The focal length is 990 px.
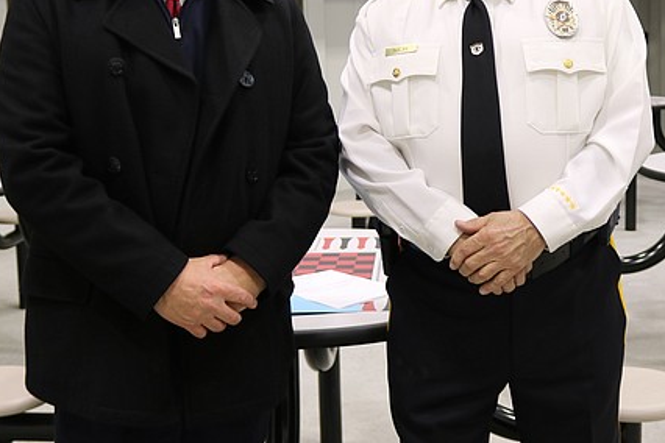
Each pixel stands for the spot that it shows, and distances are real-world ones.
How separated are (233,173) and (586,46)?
71cm

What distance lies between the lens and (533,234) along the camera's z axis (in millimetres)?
1741

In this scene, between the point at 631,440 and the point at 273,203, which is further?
the point at 631,440

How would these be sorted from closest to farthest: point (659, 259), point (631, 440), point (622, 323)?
point (622, 323), point (631, 440), point (659, 259)

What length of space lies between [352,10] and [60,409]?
6.92m

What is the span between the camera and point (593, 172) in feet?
5.90

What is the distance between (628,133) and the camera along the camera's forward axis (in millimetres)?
1837

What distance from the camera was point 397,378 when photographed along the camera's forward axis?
1917 mm

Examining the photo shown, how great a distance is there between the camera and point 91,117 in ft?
5.26

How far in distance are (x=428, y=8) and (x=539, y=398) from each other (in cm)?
77

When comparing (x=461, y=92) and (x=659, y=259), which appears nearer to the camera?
(x=461, y=92)

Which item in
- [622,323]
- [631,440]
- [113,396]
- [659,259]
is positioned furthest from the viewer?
[659,259]

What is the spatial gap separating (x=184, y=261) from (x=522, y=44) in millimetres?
747

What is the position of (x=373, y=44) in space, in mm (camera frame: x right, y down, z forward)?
(82, -352, 1956)

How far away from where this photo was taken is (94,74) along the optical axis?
1586 mm

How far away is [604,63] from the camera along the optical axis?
1.85 m

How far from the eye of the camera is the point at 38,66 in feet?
5.18

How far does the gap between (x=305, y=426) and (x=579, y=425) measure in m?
1.82

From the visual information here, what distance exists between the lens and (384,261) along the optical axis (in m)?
1.99

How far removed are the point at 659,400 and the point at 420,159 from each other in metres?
0.96

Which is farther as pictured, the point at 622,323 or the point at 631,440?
the point at 631,440

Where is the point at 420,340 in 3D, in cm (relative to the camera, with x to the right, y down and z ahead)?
(16, 22, 187)

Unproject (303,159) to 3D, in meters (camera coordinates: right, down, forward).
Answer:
(-0.05, -0.11, 1.77)
